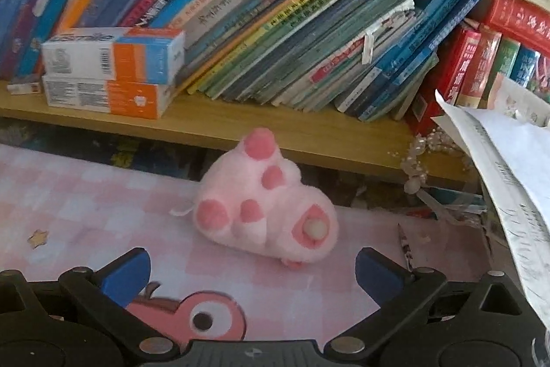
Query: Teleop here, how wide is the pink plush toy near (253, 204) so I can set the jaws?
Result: Somewhere near 7 centimetres.
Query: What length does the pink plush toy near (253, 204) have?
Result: 10 centimetres end to end.
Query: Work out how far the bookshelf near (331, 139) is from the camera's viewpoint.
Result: Depth: 32 centimetres.
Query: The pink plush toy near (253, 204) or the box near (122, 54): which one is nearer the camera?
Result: the pink plush toy
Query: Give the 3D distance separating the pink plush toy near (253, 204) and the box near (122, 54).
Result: They're about 19 centimetres apart.
